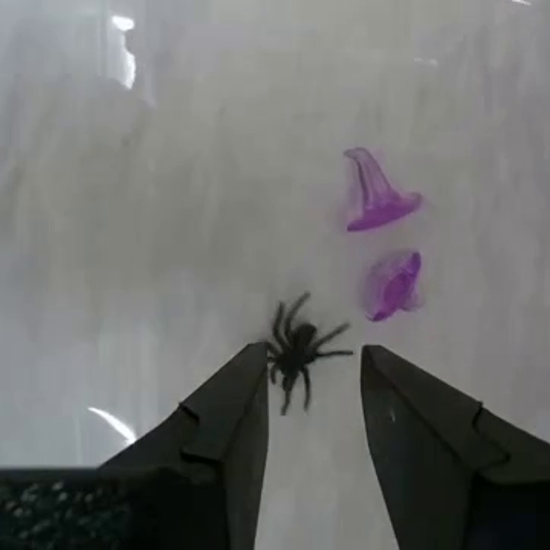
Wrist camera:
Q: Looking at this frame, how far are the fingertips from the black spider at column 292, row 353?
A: Something like 1.4 inches.
